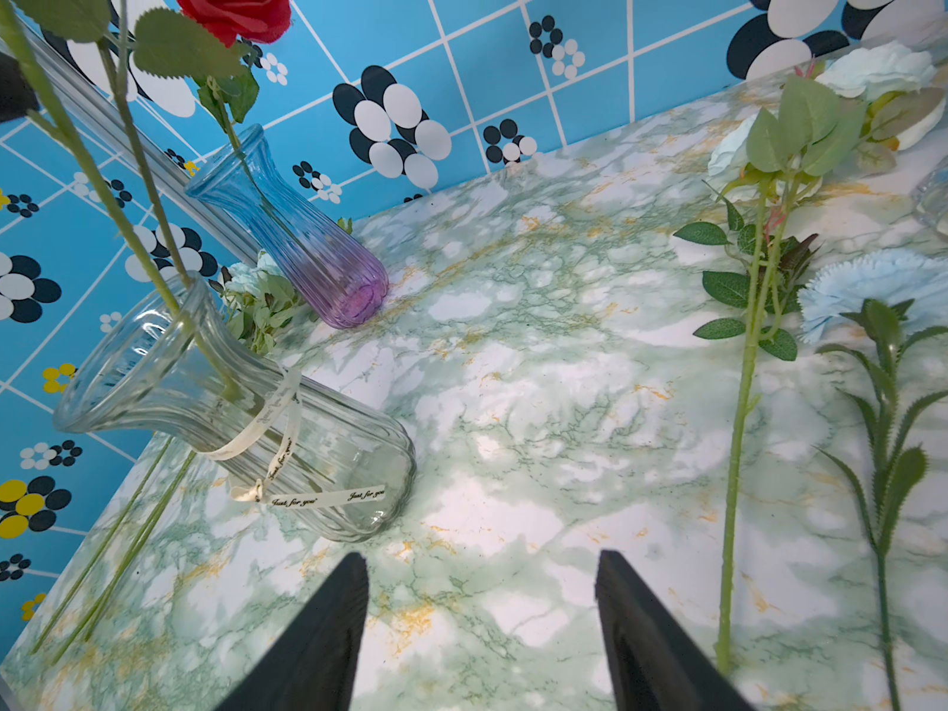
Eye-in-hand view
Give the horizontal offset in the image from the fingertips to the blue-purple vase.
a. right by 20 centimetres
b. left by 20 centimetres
b

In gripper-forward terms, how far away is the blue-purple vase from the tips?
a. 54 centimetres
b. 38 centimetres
b

